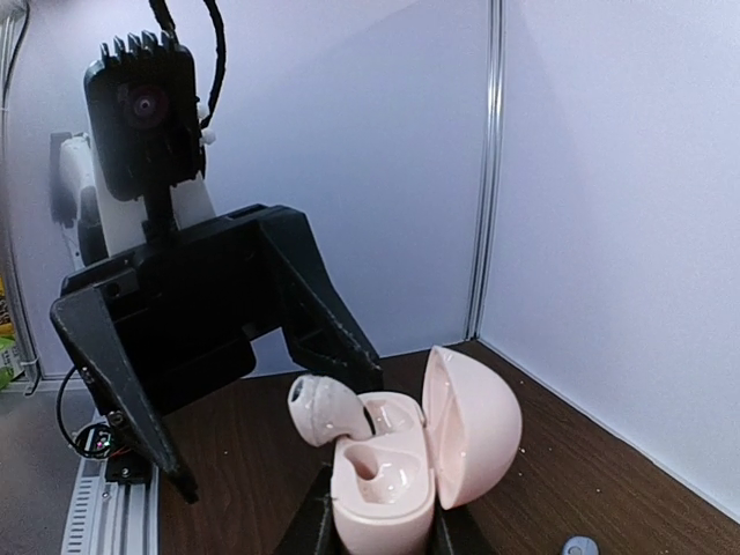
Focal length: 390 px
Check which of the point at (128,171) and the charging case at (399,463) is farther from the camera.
the point at (128,171)
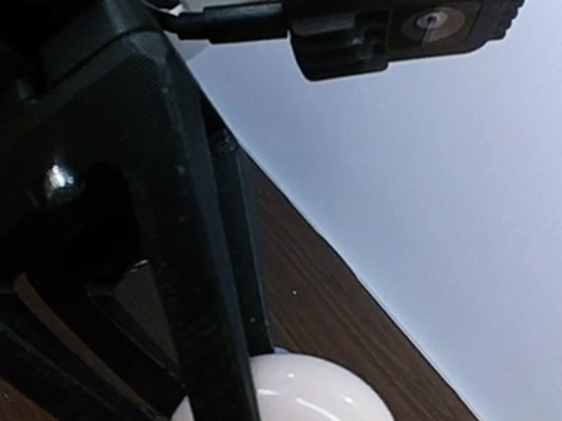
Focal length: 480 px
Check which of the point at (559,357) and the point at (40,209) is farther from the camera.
the point at (559,357)
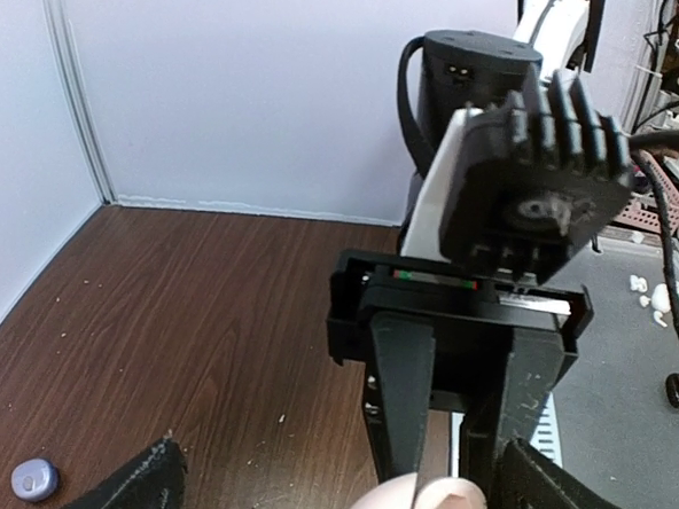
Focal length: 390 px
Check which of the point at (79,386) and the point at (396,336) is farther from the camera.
the point at (79,386)
